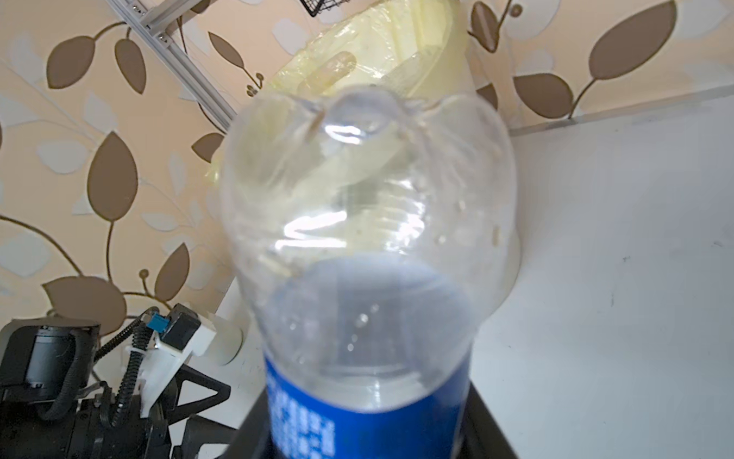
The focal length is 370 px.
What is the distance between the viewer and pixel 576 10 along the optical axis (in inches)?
17.78

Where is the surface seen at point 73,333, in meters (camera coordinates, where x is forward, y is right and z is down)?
(0.331, -0.262, 0.085)

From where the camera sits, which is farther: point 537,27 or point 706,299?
point 537,27

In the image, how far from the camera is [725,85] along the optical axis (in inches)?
18.14

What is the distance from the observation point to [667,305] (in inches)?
14.37

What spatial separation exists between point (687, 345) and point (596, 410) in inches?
3.85

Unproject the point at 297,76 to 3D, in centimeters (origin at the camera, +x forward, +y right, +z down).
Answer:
(46.0, -9.1, -18.8)

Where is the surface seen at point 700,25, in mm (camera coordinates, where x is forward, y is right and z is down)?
(425, 401, -231)

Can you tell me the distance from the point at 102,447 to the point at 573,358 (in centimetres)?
45.7

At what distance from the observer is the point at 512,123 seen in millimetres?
609

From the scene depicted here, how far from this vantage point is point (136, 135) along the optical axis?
70.0 centimetres

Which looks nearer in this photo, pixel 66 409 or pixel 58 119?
pixel 66 409

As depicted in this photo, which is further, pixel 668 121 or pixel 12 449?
pixel 668 121

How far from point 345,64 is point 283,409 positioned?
438 mm

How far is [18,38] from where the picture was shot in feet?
1.81

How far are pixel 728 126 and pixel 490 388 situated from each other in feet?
1.30

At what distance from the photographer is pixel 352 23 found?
0.42m

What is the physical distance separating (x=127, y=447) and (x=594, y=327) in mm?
471

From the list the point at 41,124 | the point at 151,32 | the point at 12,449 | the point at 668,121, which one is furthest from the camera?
the point at 151,32

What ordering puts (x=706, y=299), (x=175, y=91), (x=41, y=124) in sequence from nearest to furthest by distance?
(x=706, y=299)
(x=41, y=124)
(x=175, y=91)

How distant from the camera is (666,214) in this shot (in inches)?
16.03

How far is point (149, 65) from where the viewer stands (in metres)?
0.71

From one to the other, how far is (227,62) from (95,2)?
24.6cm
